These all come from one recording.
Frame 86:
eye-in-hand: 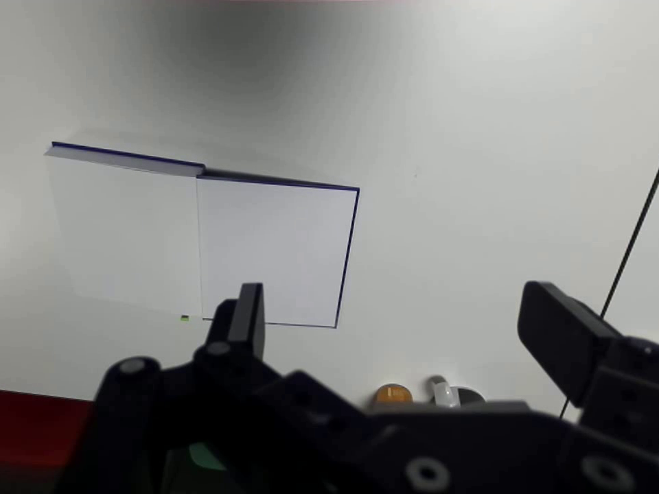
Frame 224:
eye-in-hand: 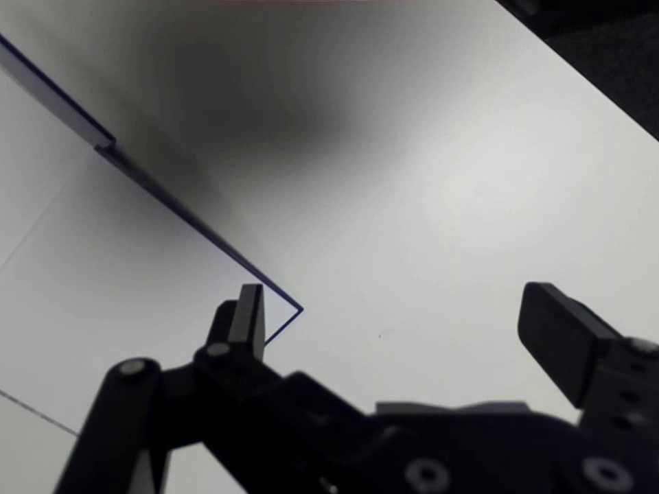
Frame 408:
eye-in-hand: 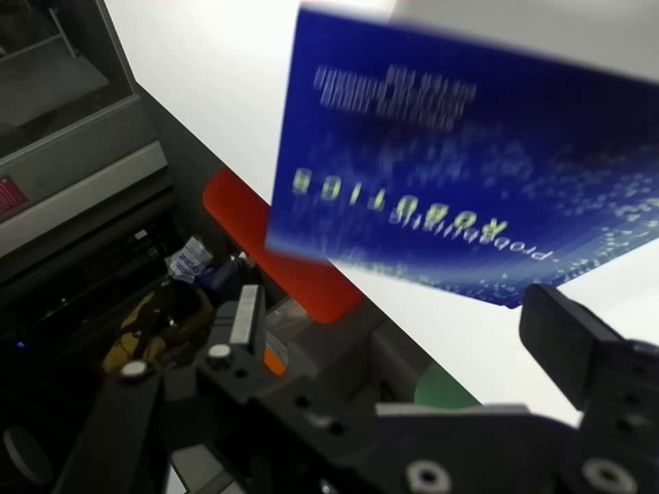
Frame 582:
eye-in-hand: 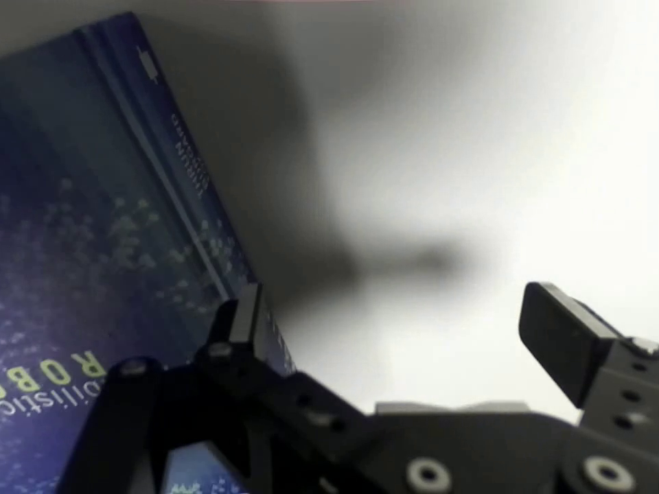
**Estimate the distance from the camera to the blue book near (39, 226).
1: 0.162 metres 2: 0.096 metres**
1

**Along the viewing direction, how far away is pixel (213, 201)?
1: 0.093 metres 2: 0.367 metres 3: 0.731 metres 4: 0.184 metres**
4

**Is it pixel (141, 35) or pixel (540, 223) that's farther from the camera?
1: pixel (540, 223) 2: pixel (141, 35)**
1

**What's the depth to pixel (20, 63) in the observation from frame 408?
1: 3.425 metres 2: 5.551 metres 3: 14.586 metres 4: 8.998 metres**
1

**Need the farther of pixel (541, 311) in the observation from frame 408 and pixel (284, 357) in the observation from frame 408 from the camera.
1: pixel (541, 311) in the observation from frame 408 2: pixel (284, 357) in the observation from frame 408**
2

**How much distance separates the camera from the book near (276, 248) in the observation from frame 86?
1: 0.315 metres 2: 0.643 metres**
2

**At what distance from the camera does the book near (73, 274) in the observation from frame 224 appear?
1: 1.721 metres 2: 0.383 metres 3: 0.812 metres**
2

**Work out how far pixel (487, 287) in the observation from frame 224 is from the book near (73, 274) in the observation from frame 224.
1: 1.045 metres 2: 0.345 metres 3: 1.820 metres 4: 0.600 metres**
2

